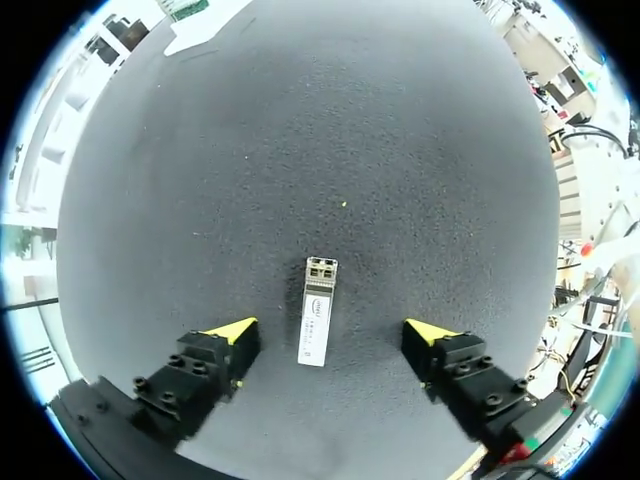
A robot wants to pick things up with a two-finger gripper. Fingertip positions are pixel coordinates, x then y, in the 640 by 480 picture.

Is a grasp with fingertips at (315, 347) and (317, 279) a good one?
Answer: No

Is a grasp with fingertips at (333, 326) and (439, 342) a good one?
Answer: No

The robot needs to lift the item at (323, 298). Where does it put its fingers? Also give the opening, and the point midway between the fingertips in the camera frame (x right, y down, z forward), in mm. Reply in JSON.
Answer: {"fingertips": [[280, 310], [352, 319]], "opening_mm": 36, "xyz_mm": [-7, 35, 100]}

